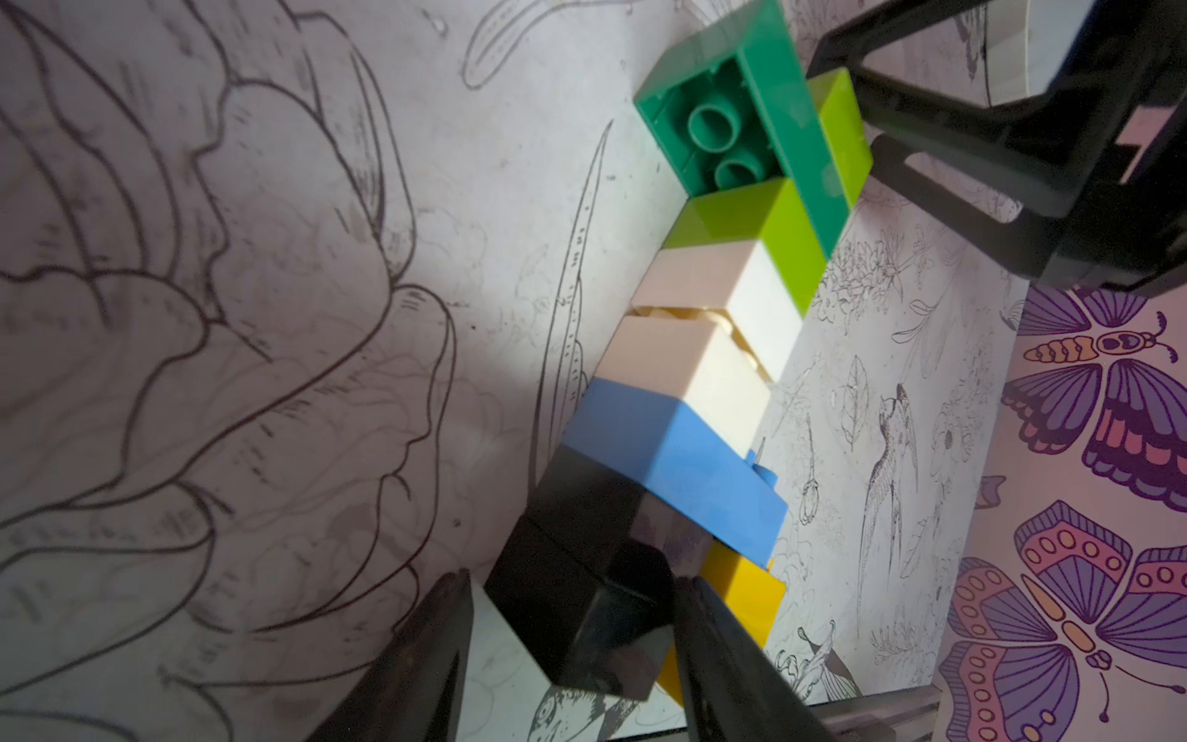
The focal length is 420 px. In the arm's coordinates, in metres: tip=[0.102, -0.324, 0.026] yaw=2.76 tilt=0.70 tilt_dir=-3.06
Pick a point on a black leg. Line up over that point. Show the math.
Black leg: pixel (578, 579)
Going straight down, the gripper lands at: (574, 600)
Offset right in the picture ≈ -0.002 m
Offset up in the picture ≈ 0.009 m
Picture right, in the arm's axes = (cos(yaw), sin(yaw)) = (cos(2.76), sin(2.76)) = (-0.928, 0.372)
Picture up, in the arm's axes = (-sin(yaw), cos(yaw)) = (-0.372, -0.928)
Move = offset right × picture right + offset up × picture up = -0.002 × (-0.928, 0.372) + 0.009 × (-0.372, -0.928) = (-0.001, -0.009) m
Target = tip + move = (0.102, -0.324) + (-0.001, -0.009) = (0.101, -0.333) m
Distance to move = √((-0.001)² + (-0.009)²) = 0.009 m
Already lined up (within 0.02 m)? 0.009 < 0.02, so yes
